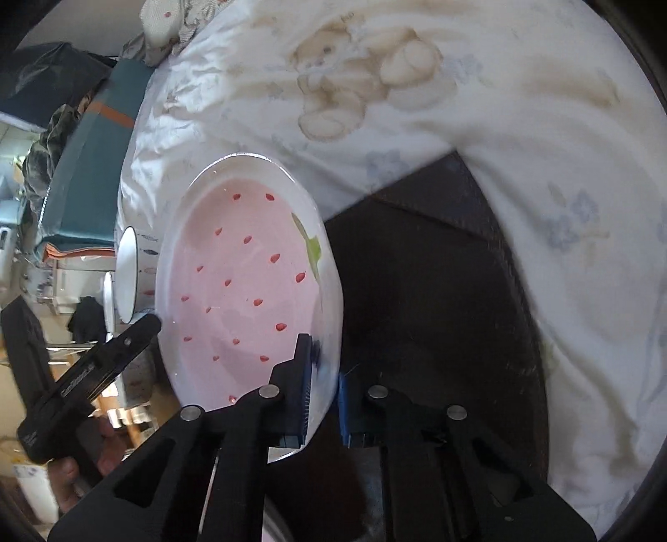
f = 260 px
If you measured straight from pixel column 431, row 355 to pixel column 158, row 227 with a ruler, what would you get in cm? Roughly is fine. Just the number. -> 34
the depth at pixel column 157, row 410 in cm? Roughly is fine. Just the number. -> 30
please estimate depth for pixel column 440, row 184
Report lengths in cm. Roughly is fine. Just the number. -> 10
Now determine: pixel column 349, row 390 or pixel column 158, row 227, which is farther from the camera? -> pixel column 158, row 227
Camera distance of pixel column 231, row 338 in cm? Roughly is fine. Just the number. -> 17
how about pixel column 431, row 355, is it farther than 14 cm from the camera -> No.
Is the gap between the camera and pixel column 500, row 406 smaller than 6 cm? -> No.
